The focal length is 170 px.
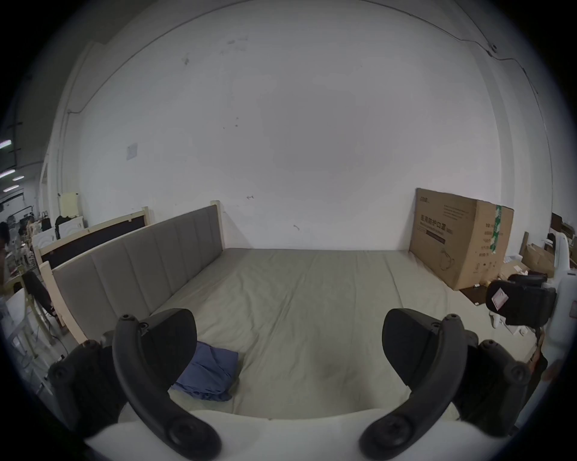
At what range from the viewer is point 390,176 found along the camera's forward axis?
1.042 meters

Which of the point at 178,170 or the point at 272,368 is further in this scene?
the point at 178,170

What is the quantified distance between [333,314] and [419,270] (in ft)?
2.292

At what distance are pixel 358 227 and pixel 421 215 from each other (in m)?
0.505

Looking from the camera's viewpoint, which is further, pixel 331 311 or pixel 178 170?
pixel 178 170

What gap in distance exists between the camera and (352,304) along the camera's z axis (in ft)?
2.126

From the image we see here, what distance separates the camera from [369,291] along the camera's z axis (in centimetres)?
72.1

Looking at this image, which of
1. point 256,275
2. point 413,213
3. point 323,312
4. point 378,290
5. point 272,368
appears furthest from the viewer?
point 413,213

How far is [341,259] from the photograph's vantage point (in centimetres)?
106.8

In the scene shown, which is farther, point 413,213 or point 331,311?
point 413,213

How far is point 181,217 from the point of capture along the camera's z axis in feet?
2.659

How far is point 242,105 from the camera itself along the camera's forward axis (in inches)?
39.40

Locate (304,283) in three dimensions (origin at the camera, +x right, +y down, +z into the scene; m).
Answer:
(0.077, 0.260, 0.824)

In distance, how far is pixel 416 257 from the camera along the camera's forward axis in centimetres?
102.1

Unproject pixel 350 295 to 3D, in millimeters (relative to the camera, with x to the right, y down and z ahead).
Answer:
(280, 290, 710)

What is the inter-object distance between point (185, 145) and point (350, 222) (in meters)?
1.435

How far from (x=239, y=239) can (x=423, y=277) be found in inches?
50.87

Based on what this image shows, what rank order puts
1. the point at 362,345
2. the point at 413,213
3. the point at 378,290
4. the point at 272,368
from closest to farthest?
the point at 272,368 < the point at 362,345 < the point at 378,290 < the point at 413,213

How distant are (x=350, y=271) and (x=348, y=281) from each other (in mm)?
108

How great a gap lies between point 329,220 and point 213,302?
897mm

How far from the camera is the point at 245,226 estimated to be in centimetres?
126.4

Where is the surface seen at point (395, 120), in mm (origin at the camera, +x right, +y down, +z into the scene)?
(766, -801, 904)

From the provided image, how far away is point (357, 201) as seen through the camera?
1124mm
